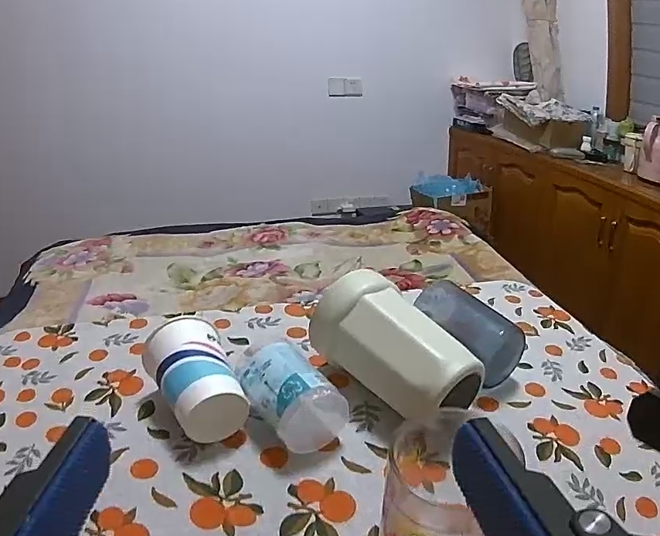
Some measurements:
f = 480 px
Could you estimate how far point (198, 116) is from the camera? Answer in centimeters. Roughly is fine. Don't use digits.
Two hundred six centimetres
Camera-to-point (122, 272) range? Answer in centimeters. Roughly is fine. Don't use digits.
One hundred eighteen centimetres
What distance separates point (107, 116) from the camera? Answer in centimeters. Roughly is fine. Don't use digits.
One hundred ninety-two centimetres
how far away is point (433, 93) from the camera in this shot
Answer in centimeters. Roughly is fine. Don't use digits.
Two hundred thirty-six centimetres
Depth comparison between point (337, 347) and point (192, 260): which is farther?
Point (192, 260)
Say how far point (192, 260) is from point (122, 272). Answer in centimeters. Roughly is fine. Don't use digits.
Twenty-one centimetres
Quick one: depth of point (248, 508)? Answer in centimeters. Roughly is fine. Don't use digits.
Twenty-eight centimetres
Point (248, 508) is how far from point (433, 93)? Answer in centimeters. Roughly is fine. Don't use digits.
Two hundred forty-two centimetres
